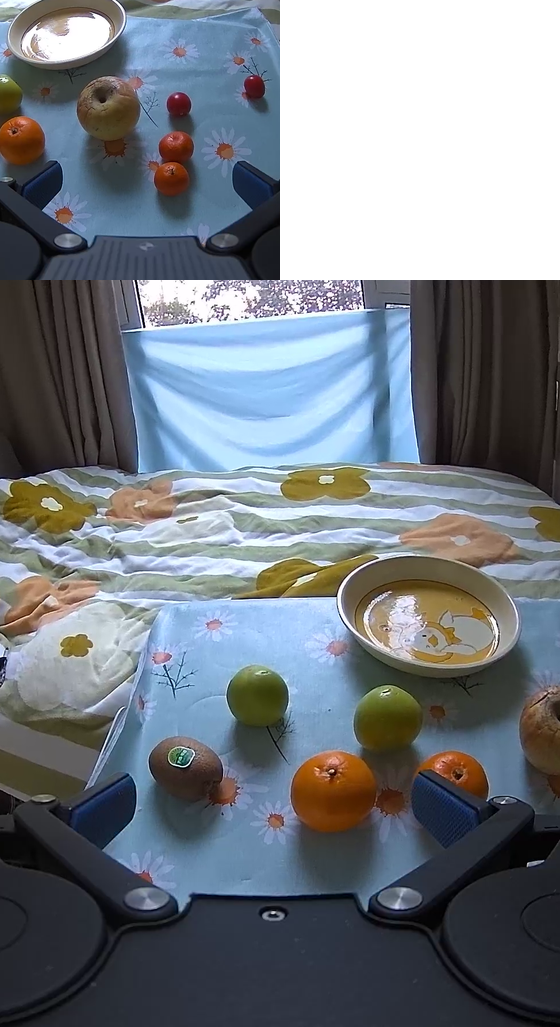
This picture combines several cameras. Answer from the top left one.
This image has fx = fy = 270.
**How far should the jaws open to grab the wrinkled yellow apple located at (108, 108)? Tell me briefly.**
Approximately 72 millimeters.

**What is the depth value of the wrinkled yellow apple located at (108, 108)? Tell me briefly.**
The wrinkled yellow apple located at (108, 108) sits about 278 millimeters away.

